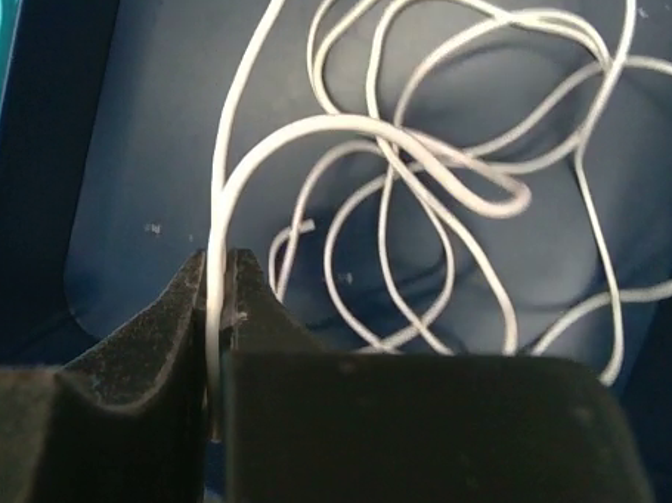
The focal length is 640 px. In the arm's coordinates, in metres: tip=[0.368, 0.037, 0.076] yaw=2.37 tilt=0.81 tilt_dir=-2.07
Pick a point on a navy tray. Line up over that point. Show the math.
Navy tray: at (99, 49)
Going straight down, the gripper lands at: (275, 225)
Offset right in the image ~ -0.056 m
Offset up in the image ~ 0.056 m
Image right, in the arm's axes = (cos(yaw), sin(yaw)) = (cos(2.37), sin(2.37)) = (-0.717, 0.697)
Image up, in the arm's axes = (-sin(yaw), cos(yaw)) = (-0.697, -0.717)
Move = offset right * image right + offset up * image up = -0.056 * (-0.717, 0.697) + 0.056 * (-0.697, -0.717) = (0.001, -0.079) m
Target = tip + move = (0.368, 0.037) + (0.001, -0.079) = (0.369, -0.042) m
Length of the move = sqrt(0.001**2 + (-0.079)**2) = 0.079 m
Lined up before moving (within 0.02 m)? 0.079 >= 0.02, so no
